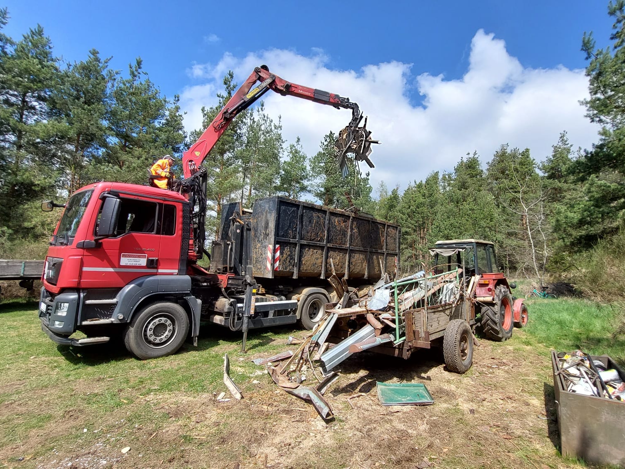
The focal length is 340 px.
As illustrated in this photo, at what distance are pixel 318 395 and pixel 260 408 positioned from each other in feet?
2.33

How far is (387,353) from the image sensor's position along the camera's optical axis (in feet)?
15.8

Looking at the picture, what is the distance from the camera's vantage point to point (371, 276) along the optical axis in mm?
9901

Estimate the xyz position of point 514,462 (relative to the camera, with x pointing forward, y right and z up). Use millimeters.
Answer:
(3070, 1901, -2138)

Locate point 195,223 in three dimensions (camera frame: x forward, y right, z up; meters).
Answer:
(7.20, -2.37, 0.22)

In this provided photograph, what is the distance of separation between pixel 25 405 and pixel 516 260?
23804mm

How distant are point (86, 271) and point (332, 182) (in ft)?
59.8

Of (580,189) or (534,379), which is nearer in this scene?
(534,379)

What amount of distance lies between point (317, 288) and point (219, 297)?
2280mm

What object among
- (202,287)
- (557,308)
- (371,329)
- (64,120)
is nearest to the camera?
(371,329)

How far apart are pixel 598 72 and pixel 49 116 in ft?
83.2

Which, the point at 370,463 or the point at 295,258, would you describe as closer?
the point at 370,463

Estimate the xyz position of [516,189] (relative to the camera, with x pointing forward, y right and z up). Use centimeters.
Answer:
(2673, 1673, 367)

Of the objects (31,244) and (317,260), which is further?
(31,244)

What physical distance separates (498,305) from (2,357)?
9.33 metres

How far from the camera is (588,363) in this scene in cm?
403

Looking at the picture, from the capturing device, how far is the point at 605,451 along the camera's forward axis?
2.78m

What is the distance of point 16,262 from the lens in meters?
10.4

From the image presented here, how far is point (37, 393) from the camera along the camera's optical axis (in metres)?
4.54

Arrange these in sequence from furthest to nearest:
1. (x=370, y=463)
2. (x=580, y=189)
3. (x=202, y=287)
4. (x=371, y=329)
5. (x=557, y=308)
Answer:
(x=580, y=189), (x=557, y=308), (x=202, y=287), (x=371, y=329), (x=370, y=463)

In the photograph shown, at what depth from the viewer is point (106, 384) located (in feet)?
15.9

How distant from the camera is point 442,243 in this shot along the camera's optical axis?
8.60m

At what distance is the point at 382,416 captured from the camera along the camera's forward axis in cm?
396
